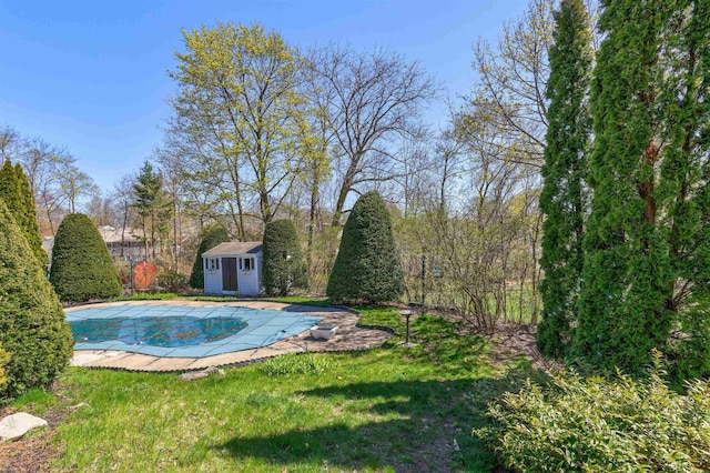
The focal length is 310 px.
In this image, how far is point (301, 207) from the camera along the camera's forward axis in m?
15.6

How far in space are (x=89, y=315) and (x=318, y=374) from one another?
8470 mm

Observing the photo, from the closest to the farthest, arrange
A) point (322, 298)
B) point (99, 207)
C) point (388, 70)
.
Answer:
point (322, 298) < point (388, 70) < point (99, 207)

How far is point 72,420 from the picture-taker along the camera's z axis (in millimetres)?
3141

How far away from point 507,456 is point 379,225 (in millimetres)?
7257

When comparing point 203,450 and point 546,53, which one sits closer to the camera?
point 203,450

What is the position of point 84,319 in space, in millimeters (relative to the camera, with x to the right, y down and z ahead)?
(-7527, 2303, 8594)

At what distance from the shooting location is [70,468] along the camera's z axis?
2.42 metres

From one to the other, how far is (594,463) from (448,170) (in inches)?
290

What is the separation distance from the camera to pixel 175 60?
12.7 meters

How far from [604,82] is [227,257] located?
12855 mm

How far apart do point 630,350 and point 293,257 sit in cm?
1053

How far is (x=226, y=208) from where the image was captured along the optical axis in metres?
14.2

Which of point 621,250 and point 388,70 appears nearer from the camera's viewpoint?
point 621,250

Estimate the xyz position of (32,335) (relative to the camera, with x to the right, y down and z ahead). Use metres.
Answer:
(-3.50, 1.08, 3.35)

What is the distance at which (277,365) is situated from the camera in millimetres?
4672

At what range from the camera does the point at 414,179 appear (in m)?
9.79

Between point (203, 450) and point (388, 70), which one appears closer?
point (203, 450)

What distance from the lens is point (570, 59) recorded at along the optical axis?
433cm

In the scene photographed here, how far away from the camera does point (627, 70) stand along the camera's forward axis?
3.04 m

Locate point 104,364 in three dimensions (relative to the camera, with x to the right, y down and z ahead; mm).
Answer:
(-4078, 2089, 5027)

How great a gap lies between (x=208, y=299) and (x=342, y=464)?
34.2 ft

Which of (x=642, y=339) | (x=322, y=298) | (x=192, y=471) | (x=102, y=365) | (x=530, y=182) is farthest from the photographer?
(x=322, y=298)
